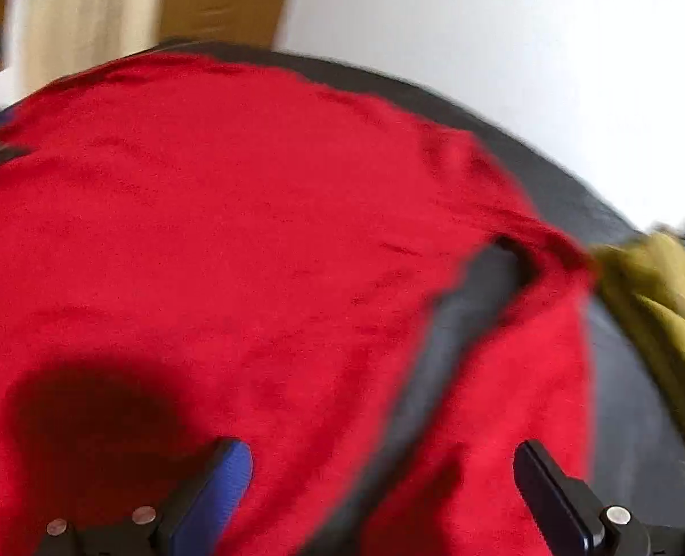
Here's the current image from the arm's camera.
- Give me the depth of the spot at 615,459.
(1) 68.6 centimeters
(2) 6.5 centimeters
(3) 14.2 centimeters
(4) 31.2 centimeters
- (3)
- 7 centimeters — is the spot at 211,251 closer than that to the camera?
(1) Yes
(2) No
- (2)
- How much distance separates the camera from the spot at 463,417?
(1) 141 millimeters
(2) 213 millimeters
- (1)
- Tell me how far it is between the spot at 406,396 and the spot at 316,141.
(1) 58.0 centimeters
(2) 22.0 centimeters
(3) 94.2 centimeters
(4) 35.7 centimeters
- (2)
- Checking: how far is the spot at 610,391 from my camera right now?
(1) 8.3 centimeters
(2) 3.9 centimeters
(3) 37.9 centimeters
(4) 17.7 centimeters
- (4)
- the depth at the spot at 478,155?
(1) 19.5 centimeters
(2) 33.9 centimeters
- (2)
